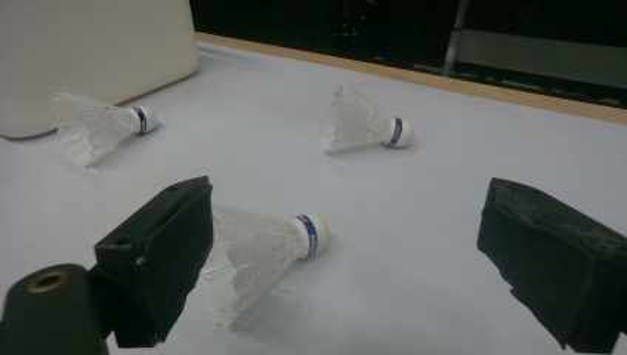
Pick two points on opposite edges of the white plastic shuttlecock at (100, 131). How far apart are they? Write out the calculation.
Real span ~ 5.1 cm
Edge pixels: (95, 161), (105, 104)
Apparent span = sqrt((105 - 95)**2 + (161 - 104)**2) = 58 px
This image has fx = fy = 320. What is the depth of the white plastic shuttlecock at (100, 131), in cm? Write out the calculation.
Depth = focal length * real span / apparent span = 320 * 5.1 / 58 = 28.1 cm
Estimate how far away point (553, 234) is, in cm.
6.6
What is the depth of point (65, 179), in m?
0.275
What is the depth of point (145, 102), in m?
0.385
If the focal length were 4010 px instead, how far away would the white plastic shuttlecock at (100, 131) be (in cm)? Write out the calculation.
Depth = focal length * real span / apparent span = 4010 * 5.1 / 58 = 352.6 cm
